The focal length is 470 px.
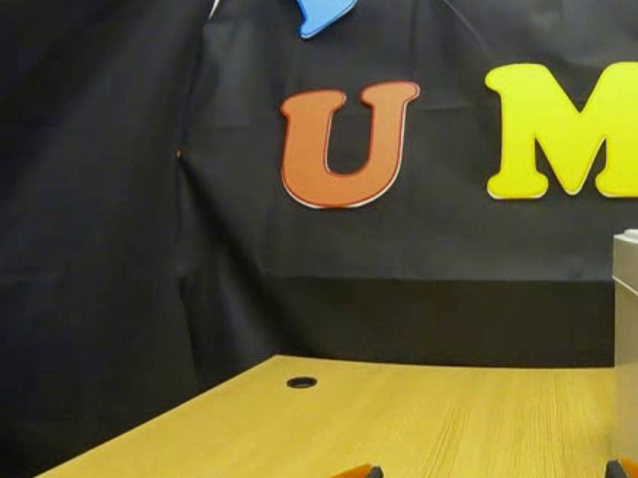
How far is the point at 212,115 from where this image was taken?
997 millimetres

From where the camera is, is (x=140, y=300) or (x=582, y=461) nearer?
(x=582, y=461)

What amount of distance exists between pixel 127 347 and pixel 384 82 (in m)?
0.790

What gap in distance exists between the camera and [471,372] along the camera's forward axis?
28.42 inches

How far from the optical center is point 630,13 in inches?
26.62

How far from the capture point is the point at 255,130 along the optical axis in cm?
97.3

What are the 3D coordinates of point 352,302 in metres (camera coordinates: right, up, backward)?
(0.061, -0.135, -0.864)

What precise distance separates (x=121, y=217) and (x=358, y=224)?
49.4cm

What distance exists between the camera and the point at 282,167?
94.6 cm

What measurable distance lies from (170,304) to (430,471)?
715 mm

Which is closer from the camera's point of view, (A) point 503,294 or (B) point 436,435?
(B) point 436,435

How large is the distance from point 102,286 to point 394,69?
75.3cm

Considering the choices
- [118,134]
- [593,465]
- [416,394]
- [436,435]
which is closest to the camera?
[593,465]

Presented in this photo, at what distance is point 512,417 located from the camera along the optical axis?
526 millimetres

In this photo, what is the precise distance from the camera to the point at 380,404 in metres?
0.630

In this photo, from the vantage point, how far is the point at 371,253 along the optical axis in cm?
85.5

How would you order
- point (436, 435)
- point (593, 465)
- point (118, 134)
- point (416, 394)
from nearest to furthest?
point (593, 465)
point (436, 435)
point (416, 394)
point (118, 134)

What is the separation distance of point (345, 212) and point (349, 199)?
0.029 m

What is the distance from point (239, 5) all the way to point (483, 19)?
0.601 m

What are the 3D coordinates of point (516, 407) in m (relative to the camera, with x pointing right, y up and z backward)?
(0.260, -0.267, -0.559)

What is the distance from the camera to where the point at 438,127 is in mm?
838

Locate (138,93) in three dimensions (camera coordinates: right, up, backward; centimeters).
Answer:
(-42.1, 34.9, -92.1)

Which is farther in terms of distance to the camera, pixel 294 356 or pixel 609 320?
pixel 294 356
